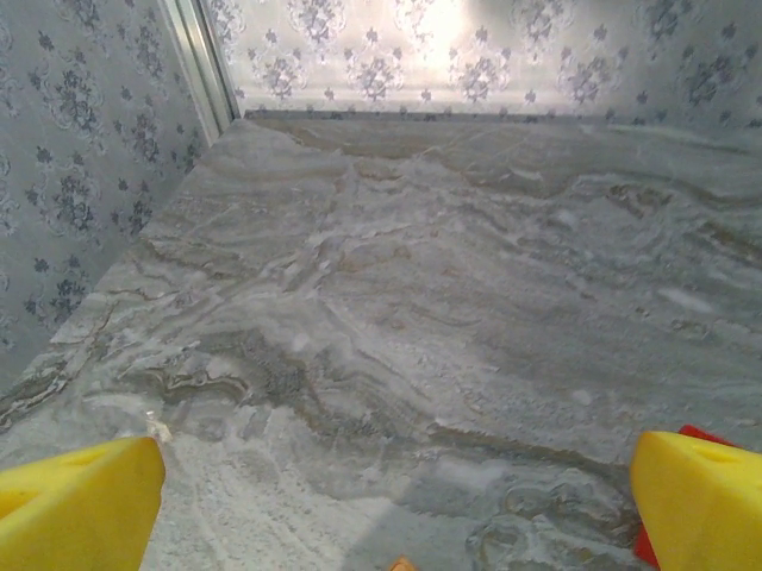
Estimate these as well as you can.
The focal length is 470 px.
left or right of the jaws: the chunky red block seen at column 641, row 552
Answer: Pretty sure it's right.
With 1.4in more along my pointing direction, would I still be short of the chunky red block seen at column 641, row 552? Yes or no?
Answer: yes
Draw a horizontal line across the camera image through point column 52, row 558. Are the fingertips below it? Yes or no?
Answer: No.
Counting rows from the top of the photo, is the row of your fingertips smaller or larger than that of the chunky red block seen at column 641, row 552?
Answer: The row number is smaller for the fingertips.
